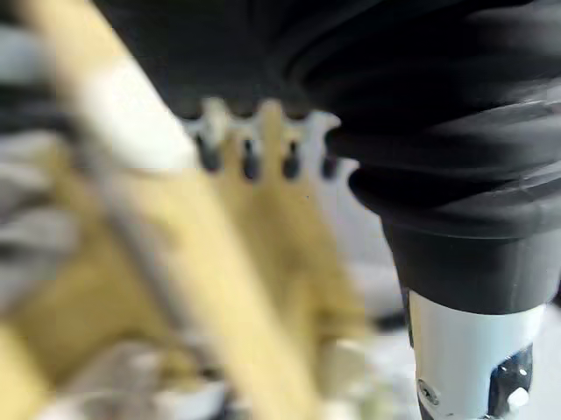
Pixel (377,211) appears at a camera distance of 75 mm.
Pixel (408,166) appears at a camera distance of 64 mm.
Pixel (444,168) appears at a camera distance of 59 mm.
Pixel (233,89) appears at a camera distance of 82 mm.
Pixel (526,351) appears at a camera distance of 86 mm.
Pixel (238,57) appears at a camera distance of 71 mm.
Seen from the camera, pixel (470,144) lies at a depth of 54 mm.
